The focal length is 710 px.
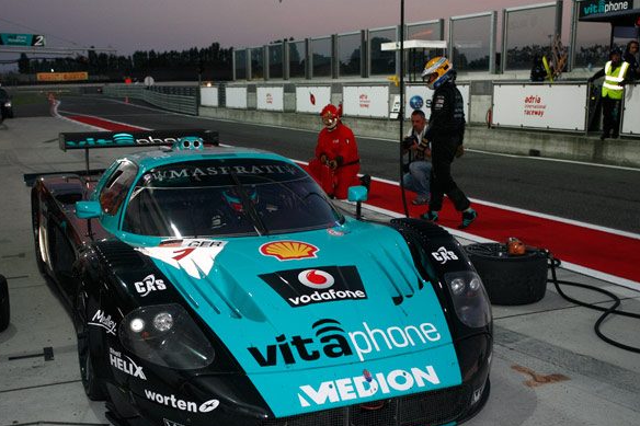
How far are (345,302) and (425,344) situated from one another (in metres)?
0.43

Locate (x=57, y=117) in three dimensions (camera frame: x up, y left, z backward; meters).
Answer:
(4.20, 11.57, -30.79)

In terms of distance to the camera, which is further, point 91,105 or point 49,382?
point 91,105

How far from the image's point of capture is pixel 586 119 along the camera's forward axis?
15118 millimetres

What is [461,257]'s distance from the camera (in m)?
4.00

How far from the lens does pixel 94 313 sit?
11.3ft

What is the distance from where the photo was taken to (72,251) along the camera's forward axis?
4863mm

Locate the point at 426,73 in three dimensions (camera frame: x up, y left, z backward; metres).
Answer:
(1.53, -1.17, -7.86)

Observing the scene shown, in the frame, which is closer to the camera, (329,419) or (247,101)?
(329,419)

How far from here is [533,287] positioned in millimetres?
5360

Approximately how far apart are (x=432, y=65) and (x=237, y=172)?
386 centimetres

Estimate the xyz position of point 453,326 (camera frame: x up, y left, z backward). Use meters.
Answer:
(-0.56, -0.65, -3.46)

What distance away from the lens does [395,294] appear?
3599 mm

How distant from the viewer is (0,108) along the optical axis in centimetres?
2698

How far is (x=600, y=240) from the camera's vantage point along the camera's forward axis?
25.5 ft

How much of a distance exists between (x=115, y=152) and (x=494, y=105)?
9173mm

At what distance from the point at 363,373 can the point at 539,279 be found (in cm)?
276

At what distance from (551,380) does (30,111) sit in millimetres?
40476

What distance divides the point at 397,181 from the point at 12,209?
6.30 metres

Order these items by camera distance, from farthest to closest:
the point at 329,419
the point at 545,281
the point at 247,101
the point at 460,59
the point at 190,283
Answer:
1. the point at 247,101
2. the point at 460,59
3. the point at 545,281
4. the point at 190,283
5. the point at 329,419

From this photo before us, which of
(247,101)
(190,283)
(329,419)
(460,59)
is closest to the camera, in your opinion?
(329,419)

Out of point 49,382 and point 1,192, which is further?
point 1,192

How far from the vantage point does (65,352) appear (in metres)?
4.52
